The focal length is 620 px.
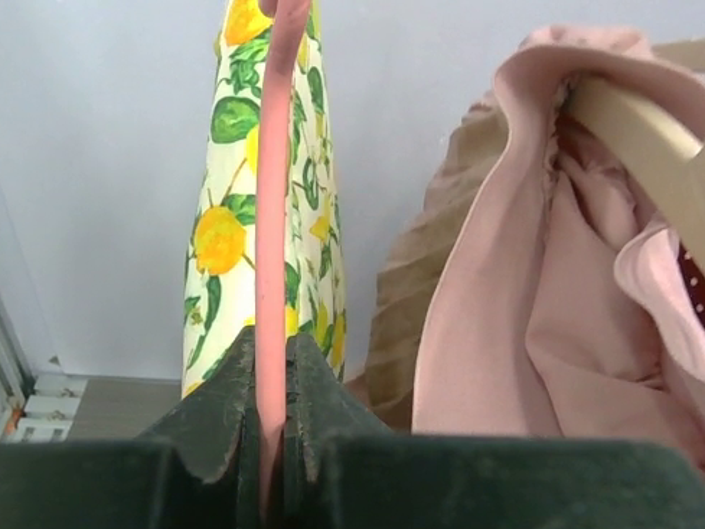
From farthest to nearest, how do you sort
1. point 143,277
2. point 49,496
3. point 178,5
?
point 143,277, point 178,5, point 49,496

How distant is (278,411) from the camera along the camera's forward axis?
3.88 inches

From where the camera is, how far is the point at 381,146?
489 millimetres

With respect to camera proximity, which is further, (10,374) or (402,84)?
(10,374)

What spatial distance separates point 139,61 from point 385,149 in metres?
0.20

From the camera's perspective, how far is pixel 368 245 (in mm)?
550

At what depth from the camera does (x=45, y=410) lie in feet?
2.00

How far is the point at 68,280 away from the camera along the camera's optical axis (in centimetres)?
56.9

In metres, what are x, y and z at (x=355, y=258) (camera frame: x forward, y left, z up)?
(0.560, -0.001, 0.005)

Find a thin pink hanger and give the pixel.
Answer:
[281, 144]

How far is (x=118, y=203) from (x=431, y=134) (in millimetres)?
264

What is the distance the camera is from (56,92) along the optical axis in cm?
45.2

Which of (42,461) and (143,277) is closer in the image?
(42,461)

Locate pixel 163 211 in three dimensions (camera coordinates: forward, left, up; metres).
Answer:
(0.521, 0.162, 0.046)

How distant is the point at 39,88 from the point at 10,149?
64 millimetres

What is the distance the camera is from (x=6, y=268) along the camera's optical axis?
553mm

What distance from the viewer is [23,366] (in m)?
0.63

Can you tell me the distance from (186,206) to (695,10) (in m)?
0.39
